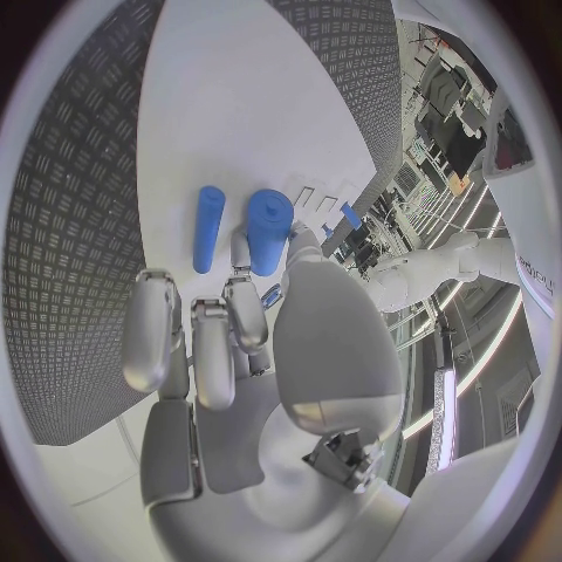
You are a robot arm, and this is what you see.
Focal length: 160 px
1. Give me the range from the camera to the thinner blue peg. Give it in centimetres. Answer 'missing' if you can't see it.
About 8.6 cm.
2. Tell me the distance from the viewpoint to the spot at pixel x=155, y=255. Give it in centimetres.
Roughly 8.6 cm from the viewpoint.
